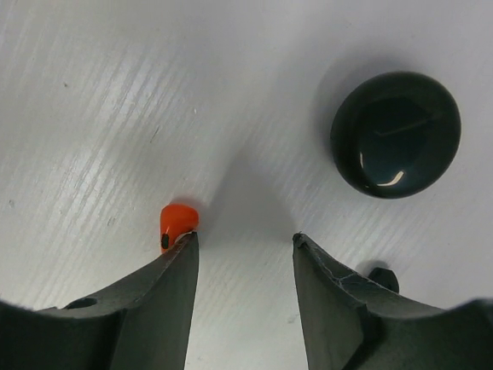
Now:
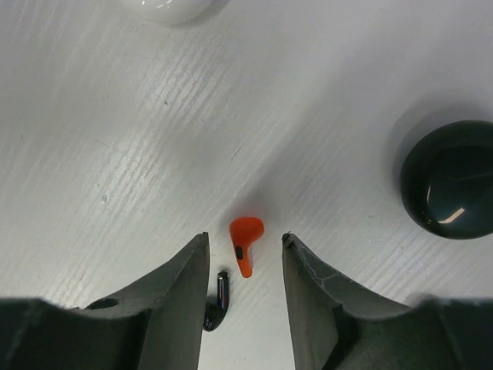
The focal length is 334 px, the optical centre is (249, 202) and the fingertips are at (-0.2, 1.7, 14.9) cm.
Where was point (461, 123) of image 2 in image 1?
[383, 75]
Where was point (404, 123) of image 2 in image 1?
[329, 82]
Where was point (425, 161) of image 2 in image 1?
[352, 120]
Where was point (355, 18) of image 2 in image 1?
out of view
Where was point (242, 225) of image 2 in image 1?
[172, 212]
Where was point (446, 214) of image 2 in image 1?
[385, 176]
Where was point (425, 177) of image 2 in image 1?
[354, 137]
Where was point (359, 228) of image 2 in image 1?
[298, 201]
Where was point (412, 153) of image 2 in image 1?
[339, 113]
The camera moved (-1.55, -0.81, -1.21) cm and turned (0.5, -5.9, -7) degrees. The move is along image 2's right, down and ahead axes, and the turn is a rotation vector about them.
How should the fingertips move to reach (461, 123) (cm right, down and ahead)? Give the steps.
In image 1: (383, 75)
Lens distortion: small
With the camera's turn undone = (383, 75) rotated by (-0.5, 5.9, 7) degrees = (440, 92)
Parallax in y = 92 − 123 = -31 px
Pixels from centre = 92 − 202 = -110 px
Depth = (focal length × move down − pixels from centre × move ahead) / parallax = (334 × (-0.81) − (-110) × (-1.21)) / (-31) = (-270.54 − 133.1) / (-31) = -403.64 / (-31) = 13.0 cm
Right of the camera = (x − centre x) × depth / focal length = (461 − 249) × 13.0 / 334 = 8.3 cm
Down from the camera = (y − centre y) × depth / focal length = (123 − 202) × 13.0 / 334 = -3.1 cm
Offset = (right, down, depth) − fingertips = (8.3, -3.1, 13.0) − (-0.2, 1.7, 14.9) = (8.5, -4.8, -1.9) cm
Between the fingers? no
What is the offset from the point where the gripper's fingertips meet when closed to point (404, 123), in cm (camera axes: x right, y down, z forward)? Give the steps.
In image 1: (329, 82)
Lens distortion: small
With the camera's turn undone = (329, 82) rotated by (-0.5, 5.9, 7) degrees = (381, 94)
Parallax in y = 94 − 123 = -29 px
Pixels from centre = 94 − 202 = -108 px
Depth = (focal length × move down − pixels from centre × move ahead) / parallax = (334 × (-0.81) − (-108) × (-1.21)) / (-29) = (-270.54 − 130.68) / (-29) = -401.22 / (-29) = 13.8 cm
Right of the camera = (x − centre x) × depth / focal length = (404 − 249) × 13.8 / 334 = 6.4 cm
Down from the camera = (y − centre y) × depth / focal length = (123 − 202) × 13.8 / 334 = -3.3 cm
Offset = (right, down, depth) − fingertips = (6.4, -3.3, 13.8) − (-0.2, 1.7, 14.9) = (6.6, -5.0, -1.1) cm
Between the fingers? no
